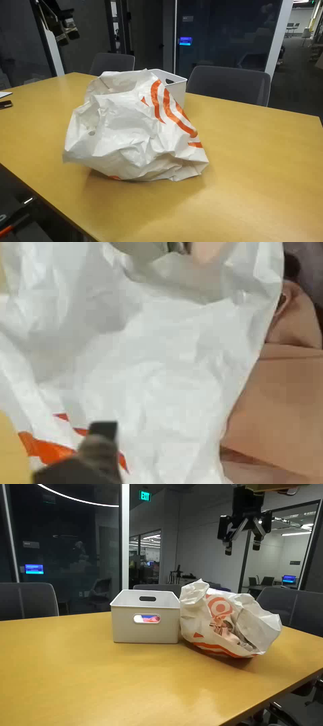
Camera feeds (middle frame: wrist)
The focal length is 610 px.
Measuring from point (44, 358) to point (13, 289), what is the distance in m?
0.06

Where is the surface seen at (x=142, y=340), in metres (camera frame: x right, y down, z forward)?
(-0.010, -0.011, 0.308)

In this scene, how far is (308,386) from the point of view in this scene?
1.415ft

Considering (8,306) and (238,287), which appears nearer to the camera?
(238,287)

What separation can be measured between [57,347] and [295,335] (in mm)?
171

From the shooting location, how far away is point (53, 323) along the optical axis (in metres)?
0.40

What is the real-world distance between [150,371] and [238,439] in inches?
7.10

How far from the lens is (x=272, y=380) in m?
0.44

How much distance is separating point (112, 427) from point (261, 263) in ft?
0.54

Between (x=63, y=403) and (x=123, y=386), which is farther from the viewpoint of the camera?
(x=63, y=403)

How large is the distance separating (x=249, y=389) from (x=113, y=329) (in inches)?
6.72

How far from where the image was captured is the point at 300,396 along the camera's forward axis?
43.6 cm

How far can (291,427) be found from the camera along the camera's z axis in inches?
17.55

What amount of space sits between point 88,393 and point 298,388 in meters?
0.16

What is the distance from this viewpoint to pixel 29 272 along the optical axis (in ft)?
1.30

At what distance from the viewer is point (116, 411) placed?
1.138 feet

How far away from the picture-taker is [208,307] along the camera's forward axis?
286 millimetres

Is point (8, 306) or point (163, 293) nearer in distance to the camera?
point (163, 293)

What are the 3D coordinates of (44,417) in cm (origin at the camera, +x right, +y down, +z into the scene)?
(-8.8, 4.1, 46.3)

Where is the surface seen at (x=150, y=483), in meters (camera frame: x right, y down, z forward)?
(-0.007, 0.073, 0.369)

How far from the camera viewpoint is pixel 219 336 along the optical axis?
29.7 centimetres
